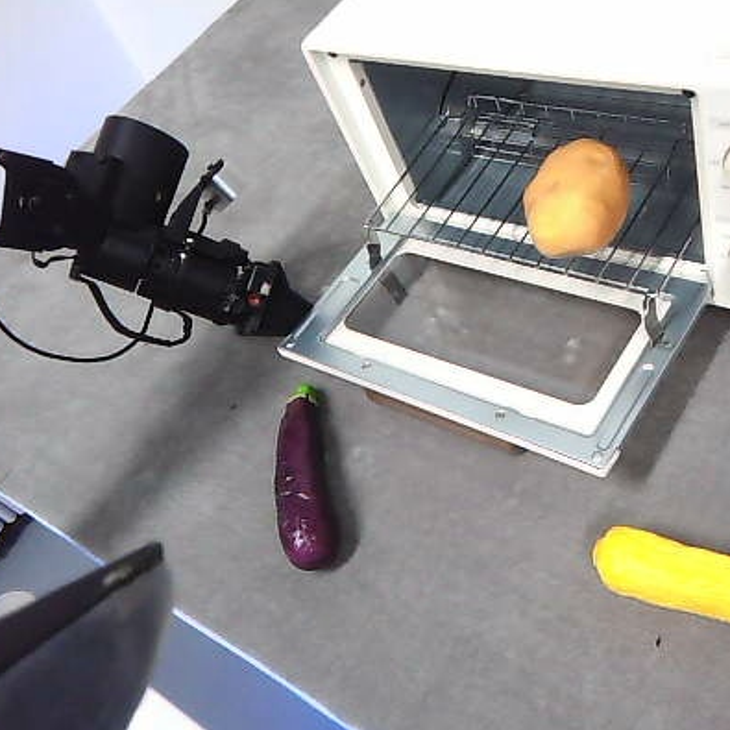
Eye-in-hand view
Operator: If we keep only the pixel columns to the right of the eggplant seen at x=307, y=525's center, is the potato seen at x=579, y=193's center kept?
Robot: yes
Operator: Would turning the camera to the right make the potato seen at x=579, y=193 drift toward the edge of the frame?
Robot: no
